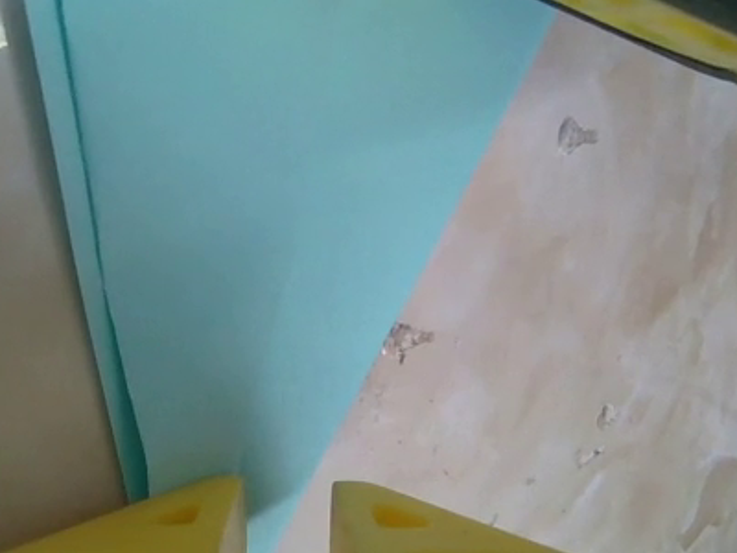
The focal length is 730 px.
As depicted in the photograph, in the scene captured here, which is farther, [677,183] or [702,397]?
[702,397]

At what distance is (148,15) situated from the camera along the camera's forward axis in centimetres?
7.2

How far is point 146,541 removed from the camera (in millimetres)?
72

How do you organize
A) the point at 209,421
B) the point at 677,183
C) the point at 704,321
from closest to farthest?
the point at 209,421
the point at 677,183
the point at 704,321

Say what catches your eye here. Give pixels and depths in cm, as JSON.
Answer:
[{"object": "paper", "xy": [257, 168], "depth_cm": 8.7}]

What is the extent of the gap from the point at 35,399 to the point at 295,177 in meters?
0.041

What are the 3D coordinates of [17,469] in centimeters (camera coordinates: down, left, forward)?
(2.1, 3.7, 7.4)

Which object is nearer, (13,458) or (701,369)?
(13,458)

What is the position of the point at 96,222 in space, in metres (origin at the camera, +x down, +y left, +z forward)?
(-0.006, 0.029, 0.073)

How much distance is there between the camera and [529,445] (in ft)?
0.500

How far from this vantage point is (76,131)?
0.228ft

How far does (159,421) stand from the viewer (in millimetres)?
85

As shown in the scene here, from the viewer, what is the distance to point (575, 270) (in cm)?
15.0

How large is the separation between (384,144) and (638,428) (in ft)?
0.405

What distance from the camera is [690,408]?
0.703ft

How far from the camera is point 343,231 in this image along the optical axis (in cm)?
10.0

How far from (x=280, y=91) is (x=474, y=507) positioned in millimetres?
92

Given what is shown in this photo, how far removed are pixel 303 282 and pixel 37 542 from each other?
0.146ft
